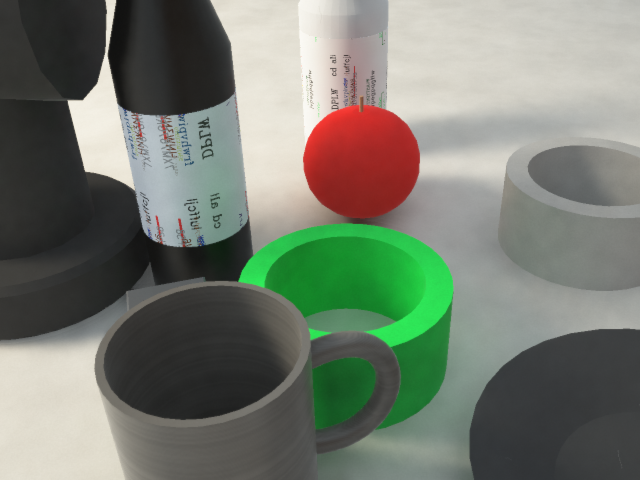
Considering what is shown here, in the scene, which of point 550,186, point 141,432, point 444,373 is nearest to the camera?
point 141,432

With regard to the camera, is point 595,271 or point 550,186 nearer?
point 595,271

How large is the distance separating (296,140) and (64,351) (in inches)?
10.86

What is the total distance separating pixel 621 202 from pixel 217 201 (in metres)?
0.260

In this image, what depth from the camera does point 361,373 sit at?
0.949 ft

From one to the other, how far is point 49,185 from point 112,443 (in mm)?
142

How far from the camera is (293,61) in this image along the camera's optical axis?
0.735m

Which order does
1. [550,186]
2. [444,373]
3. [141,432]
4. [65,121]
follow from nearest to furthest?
[141,432] < [444,373] < [65,121] < [550,186]

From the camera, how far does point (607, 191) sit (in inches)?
17.51

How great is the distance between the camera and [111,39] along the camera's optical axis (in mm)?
325

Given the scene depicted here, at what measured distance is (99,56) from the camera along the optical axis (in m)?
0.372

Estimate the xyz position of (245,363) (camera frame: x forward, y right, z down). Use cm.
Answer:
(28.6, -3.1, 5.1)

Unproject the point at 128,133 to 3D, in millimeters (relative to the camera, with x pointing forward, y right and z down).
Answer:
(343, -95, -53)

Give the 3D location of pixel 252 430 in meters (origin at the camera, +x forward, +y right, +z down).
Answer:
(0.214, -0.021, 0.059)

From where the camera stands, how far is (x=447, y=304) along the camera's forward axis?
0.307 meters

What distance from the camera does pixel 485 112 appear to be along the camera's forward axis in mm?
604

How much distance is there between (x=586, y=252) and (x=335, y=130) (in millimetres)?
163

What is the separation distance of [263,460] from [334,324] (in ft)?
0.501

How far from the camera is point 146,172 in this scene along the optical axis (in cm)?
34.8

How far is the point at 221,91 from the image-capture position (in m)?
0.335

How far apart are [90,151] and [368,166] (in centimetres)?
26.4

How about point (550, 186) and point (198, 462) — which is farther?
point (550, 186)

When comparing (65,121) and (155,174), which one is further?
(65,121)
